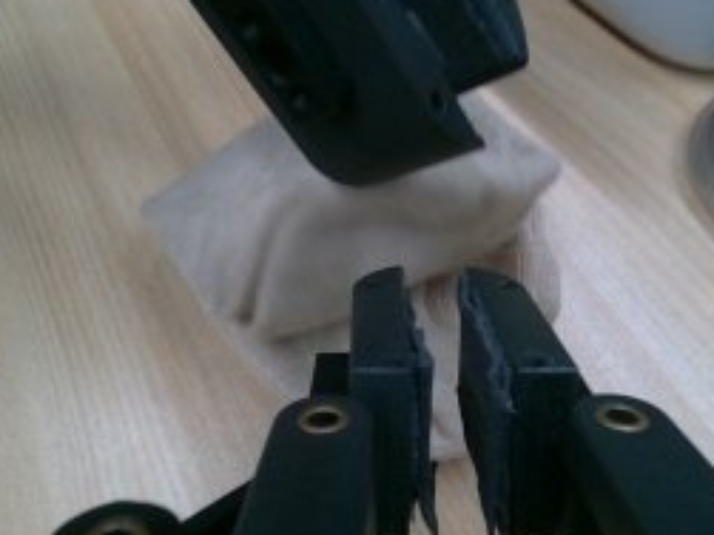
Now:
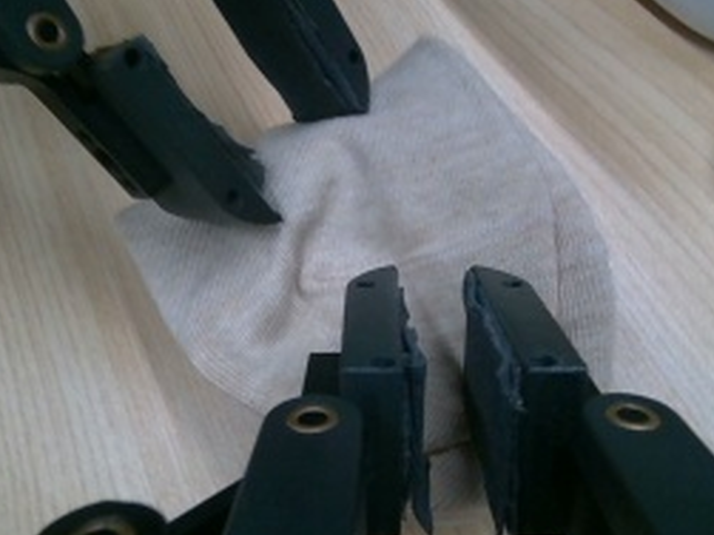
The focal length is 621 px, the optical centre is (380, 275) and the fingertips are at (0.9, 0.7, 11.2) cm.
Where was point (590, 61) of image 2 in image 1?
[565, 81]
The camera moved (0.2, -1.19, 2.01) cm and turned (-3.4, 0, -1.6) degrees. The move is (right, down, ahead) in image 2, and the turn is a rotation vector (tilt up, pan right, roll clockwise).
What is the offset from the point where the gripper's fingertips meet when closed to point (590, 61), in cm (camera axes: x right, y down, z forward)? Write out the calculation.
Match in image 1: (565, 81)
Lens distortion: small
With the camera's turn undone = (565, 81) rotated by (3.4, 0, 1.6) degrees = (575, 45)
Shift in y = 45 - 61 = -16 px
Pixels from centre = 45 - 275 = -230 px
Depth = (focal length * move down - pixels from centre * move ahead) / shift = (621 * (-1.19) - (-230) * 2.01) / (-16) = (-738.99 - (-462.3)) / (-16) = -276.69 / (-16) = 17.3 cm
Right of the camera = (x - centre x) * depth / focal length = (590 - 380) * 17.3 / 621 = 5.9 cm
Down from the camera = (y - centre y) * depth / focal length = (61 - 275) * 17.3 / 621 = -6.0 cm
Offset = (right, down, depth) - fingertips = (5.9, -6.0, 17.3) - (0.9, 0.7, 11.2) = (5.0, -6.7, 6.1) cm
Is that point where the fingertips would close? no
